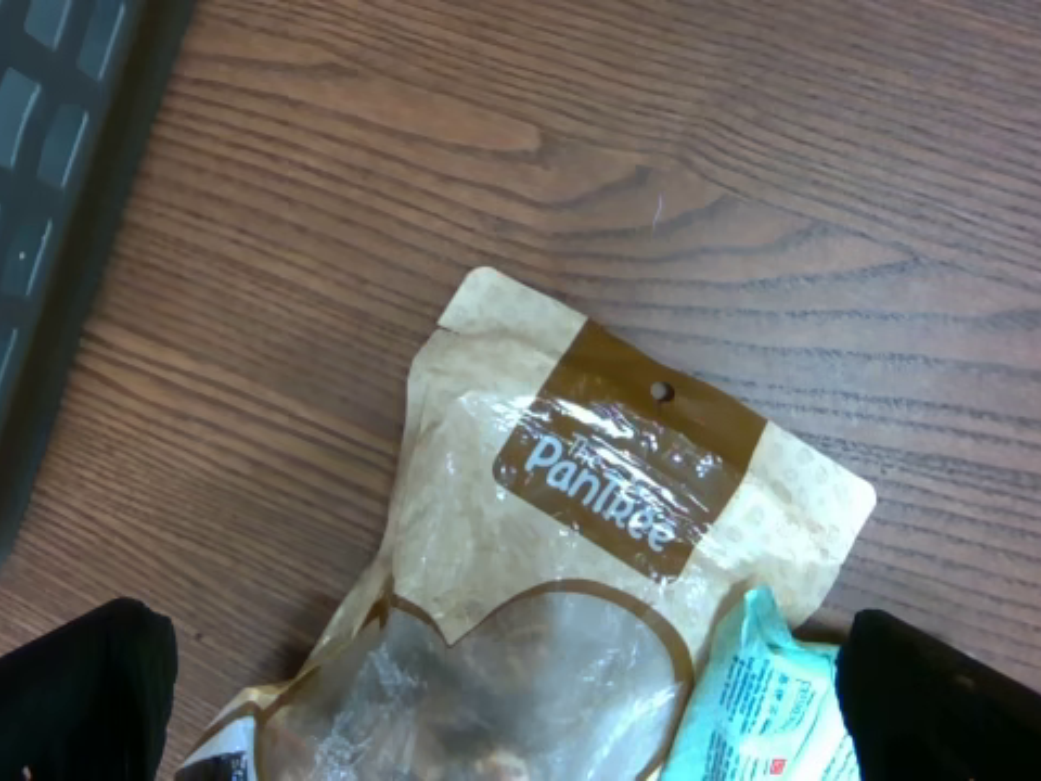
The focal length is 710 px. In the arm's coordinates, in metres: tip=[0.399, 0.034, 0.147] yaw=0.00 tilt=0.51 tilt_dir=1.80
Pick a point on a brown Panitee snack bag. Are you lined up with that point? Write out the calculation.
Brown Panitee snack bag: pixel (606, 500)
Where the gripper would land: (548, 516)
Error right in the picture ≈ 0.018 m
Error up in the picture ≈ 0.005 m
Picture right, in the arm's axes = (cos(yaw), sin(yaw)) = (cos(0.00), sin(0.00)) = (1.000, 0.000)
Picture up, in the arm's axes = (-sin(yaw), cos(yaw)) = (0.000, 1.000)
Move = error right · picture right + error up · picture up = 0.018 · (1.000, 0.000) + 0.005 · (0.000, 1.000) = (0.018, 0.005) m
New position = tip + move = (0.399, 0.034) + (0.018, 0.005) = (0.417, 0.039) m
Distance to move = √(0.018² + 0.005²) = 0.019 m
Lined up (within 0.02 m)? 0.019 < 0.02, so yes
